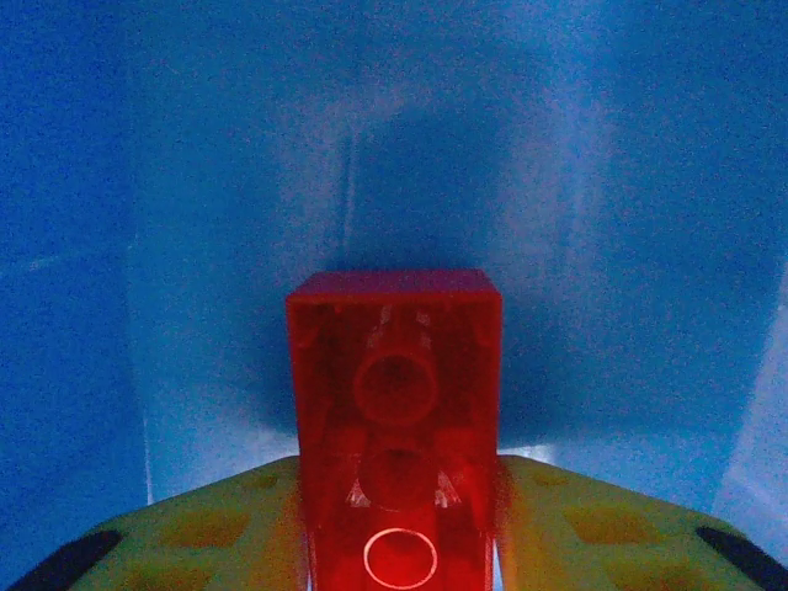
Query: How far would the fingers have to move in a straight line to touch the red lego at pixel (x=394, y=406) in cm? Reply in plain English.
Result: Distance from the fingertips to the red lego at pixel (x=394, y=406): 2.1 centimeters.
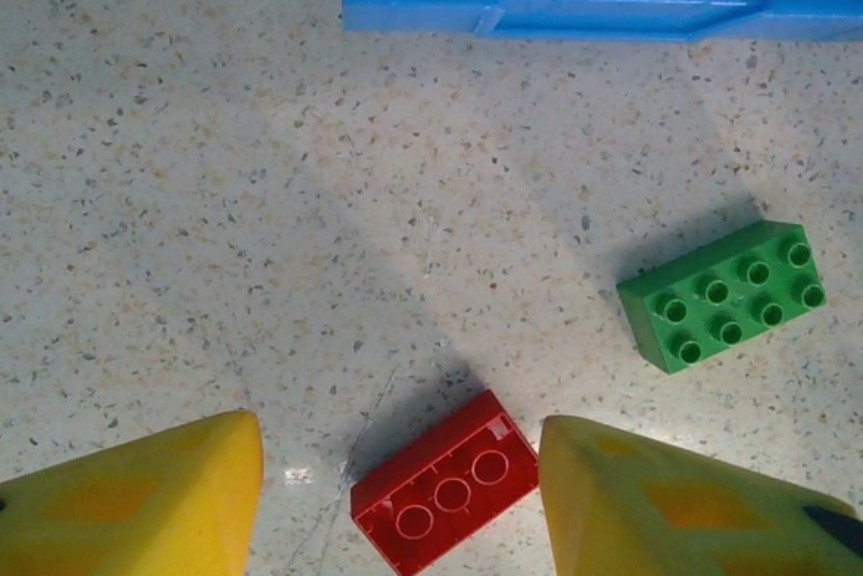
Query: How far would the fingers have to move in a straight line to touch the red brick at pixel (x=446, y=483) in cm? Reply in plain English.
Result: Distance from the fingertips to the red brick at pixel (x=446, y=483): 11.8 centimeters.
